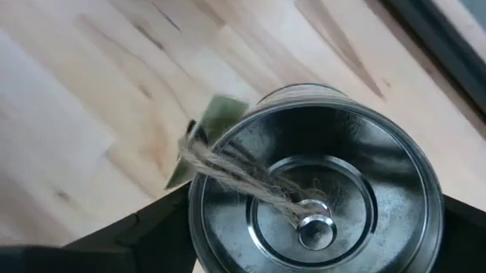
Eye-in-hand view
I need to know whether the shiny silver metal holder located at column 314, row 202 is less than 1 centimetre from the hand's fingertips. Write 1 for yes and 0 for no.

0

